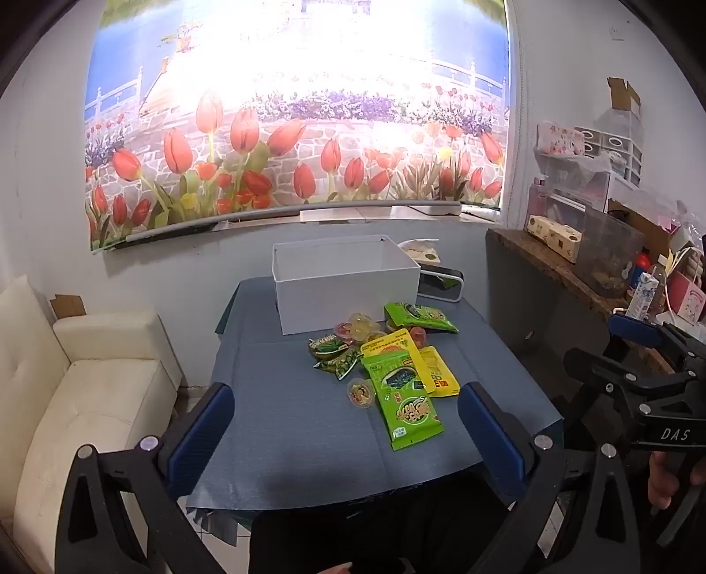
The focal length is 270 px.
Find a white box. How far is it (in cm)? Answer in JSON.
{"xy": [324, 280], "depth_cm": 48.8}
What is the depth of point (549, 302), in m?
1.18
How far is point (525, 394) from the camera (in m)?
0.39
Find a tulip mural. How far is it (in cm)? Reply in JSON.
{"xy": [280, 138], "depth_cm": 61.0}
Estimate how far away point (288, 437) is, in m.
0.34
